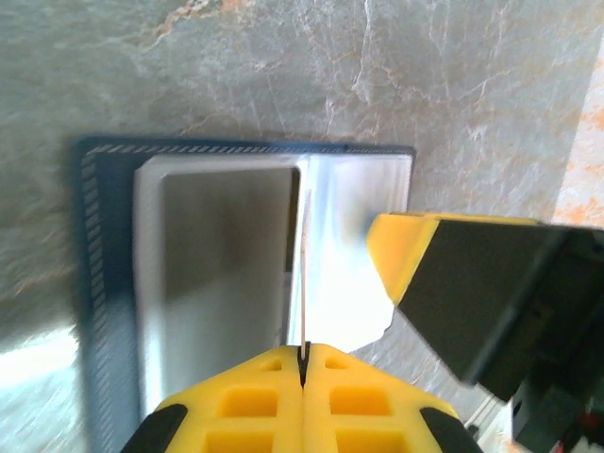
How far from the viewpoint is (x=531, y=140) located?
13.97 inches

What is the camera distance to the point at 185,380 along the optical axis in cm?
11.8

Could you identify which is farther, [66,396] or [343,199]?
[343,199]

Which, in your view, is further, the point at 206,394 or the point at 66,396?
the point at 66,396

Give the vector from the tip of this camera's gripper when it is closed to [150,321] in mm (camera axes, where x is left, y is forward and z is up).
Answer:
(43, 11, 8)

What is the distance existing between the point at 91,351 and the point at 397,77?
0.162m

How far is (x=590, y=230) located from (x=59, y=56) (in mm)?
144

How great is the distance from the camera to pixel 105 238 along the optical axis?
9.4cm

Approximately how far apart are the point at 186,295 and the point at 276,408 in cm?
5.7

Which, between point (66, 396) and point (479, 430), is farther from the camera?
point (479, 430)

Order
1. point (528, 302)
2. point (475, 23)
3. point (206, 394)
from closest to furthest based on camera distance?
1. point (206, 394)
2. point (528, 302)
3. point (475, 23)

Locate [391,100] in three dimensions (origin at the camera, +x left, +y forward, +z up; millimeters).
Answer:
(-44, 173, 59)

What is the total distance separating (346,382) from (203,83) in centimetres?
8.7

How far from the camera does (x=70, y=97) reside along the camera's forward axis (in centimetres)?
8.3

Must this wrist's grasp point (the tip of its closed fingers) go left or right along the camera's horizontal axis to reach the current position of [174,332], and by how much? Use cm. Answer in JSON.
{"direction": "left", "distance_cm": 3.8}

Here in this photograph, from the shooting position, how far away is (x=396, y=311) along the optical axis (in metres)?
0.233

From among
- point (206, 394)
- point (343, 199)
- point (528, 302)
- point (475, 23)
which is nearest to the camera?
point (206, 394)

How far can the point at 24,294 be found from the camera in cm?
8.6

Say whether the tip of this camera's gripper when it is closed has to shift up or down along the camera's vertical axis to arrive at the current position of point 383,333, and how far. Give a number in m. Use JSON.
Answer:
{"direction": "down", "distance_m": 0.030}

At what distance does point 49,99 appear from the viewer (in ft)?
0.265

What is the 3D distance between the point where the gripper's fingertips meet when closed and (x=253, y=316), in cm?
4.3

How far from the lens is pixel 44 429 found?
3.83 inches

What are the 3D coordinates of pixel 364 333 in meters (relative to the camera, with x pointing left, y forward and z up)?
(-0.037, 0.205, -0.059)

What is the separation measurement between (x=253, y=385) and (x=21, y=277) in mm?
60

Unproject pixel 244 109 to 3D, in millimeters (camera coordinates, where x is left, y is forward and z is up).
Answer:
(17, 117, 37)

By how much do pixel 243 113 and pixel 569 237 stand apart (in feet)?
0.345

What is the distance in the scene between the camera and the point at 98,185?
91mm
